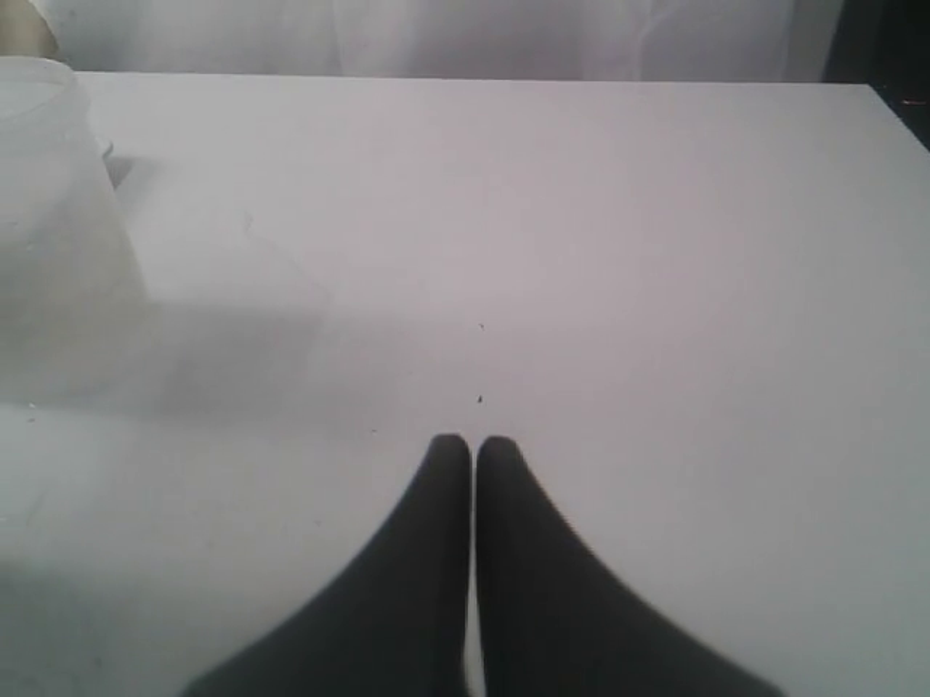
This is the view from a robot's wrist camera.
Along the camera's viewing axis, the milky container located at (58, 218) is 300 millimetres out.
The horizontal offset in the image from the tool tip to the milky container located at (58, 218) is 167 millimetres left.
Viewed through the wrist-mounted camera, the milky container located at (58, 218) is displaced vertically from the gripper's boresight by 7 millimetres up.
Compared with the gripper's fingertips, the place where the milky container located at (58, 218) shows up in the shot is higher.
